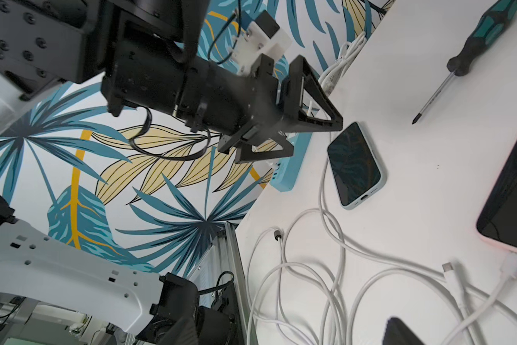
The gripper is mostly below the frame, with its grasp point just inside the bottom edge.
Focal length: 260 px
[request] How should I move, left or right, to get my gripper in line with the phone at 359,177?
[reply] For the phone at 359,177, it's right.
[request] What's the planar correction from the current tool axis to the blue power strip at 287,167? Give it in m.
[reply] The gripper should go 0.005m left and 0.125m down.
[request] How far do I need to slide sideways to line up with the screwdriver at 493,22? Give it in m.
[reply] Something like 0.236m right.
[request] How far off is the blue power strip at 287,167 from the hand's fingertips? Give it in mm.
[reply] About 446mm.
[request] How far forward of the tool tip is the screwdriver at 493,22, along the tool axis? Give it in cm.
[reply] Close to 28.7cm.
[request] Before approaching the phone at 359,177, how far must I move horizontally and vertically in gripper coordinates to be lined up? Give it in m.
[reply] Move the gripper 0.101m right and 0.075m down.
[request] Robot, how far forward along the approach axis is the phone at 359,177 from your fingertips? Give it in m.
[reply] I'd say 0.280m.
